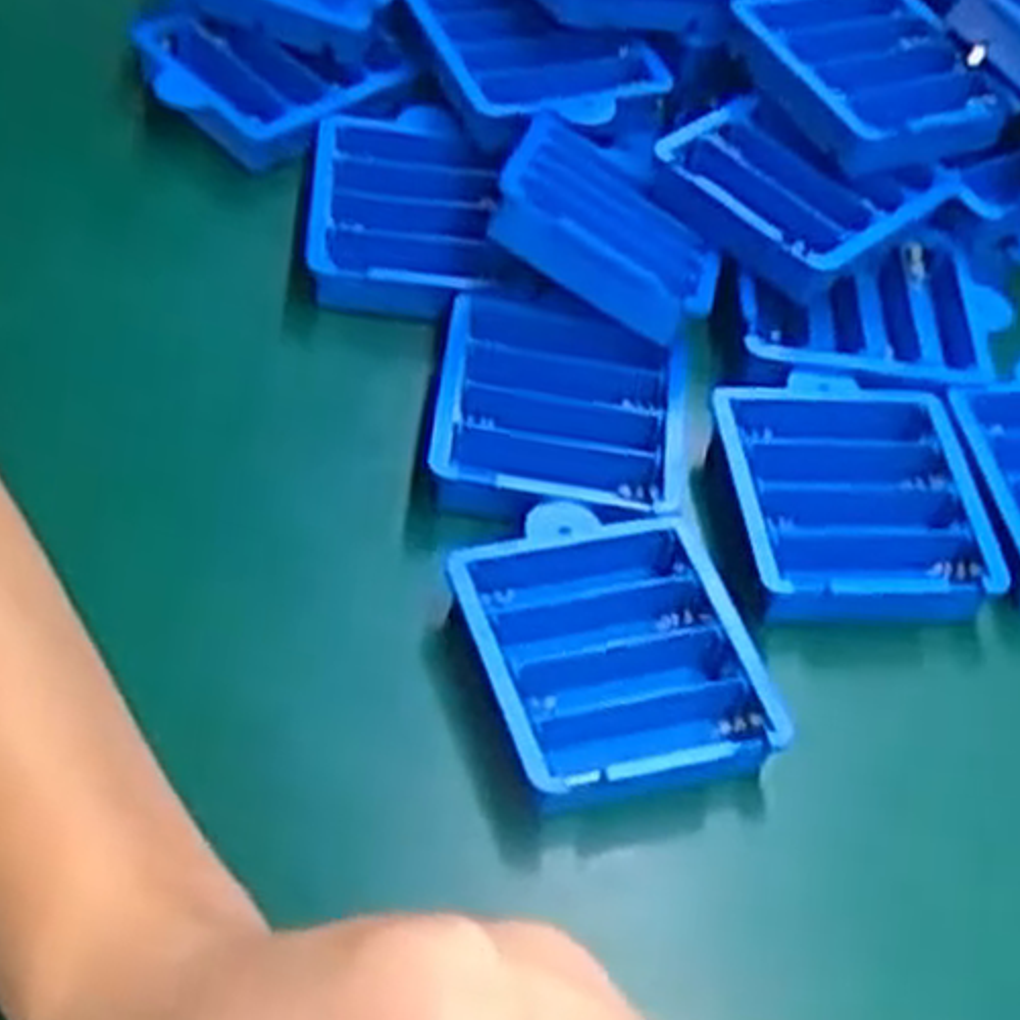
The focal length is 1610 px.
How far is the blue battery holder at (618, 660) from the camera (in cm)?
38.0
